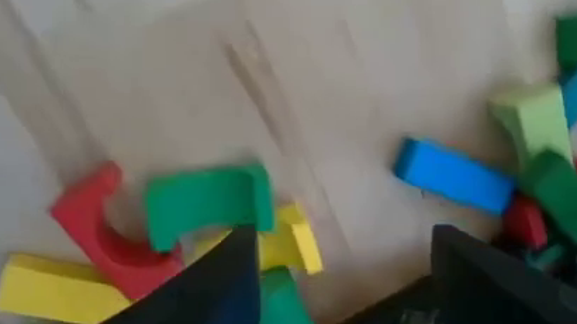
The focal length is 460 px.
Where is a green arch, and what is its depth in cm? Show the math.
Location: (206, 202)
Endpoints: (146, 216), (272, 192)
Span in the image = √((272 − 146)² + (216 − 192)²) = 128 px
Actual span ≈ 6.2 cm
Distance = focal length × actual span ÷ span in the image = 460 × 6.2 ÷ 128 = 22.3 cm
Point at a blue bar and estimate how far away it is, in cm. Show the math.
Location: (452, 176)
Endpoints: (445, 197), (463, 154)
Span in the image = √((463 − 445)² + (197 − 154)²) = 47 px
Actual span ≈ 2.7 cm
Distance = focal length × actual span ÷ span in the image = 460 × 2.7 ÷ 47 = 26.4 cm
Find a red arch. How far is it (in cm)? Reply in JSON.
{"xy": [102, 233], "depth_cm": 22.5}
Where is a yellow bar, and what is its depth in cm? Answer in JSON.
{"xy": [58, 289], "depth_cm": 23.0}
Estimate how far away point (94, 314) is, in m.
0.237
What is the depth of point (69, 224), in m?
0.213
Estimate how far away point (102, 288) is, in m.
0.234
